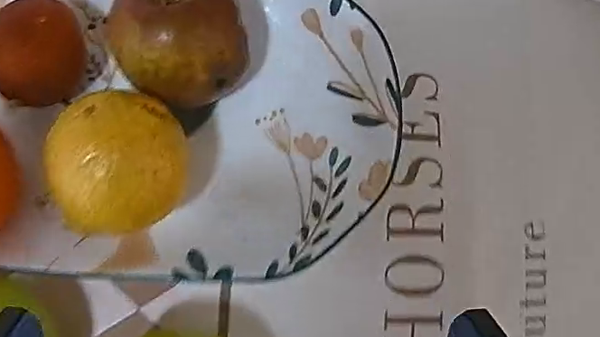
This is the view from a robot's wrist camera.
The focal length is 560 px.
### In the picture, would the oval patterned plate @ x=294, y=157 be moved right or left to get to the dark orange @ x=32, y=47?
left

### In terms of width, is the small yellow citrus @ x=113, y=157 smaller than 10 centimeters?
Yes

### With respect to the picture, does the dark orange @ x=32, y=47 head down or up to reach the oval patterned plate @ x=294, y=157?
down

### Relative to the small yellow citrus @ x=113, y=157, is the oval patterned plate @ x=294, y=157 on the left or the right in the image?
right

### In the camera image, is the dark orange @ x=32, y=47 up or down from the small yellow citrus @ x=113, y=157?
up

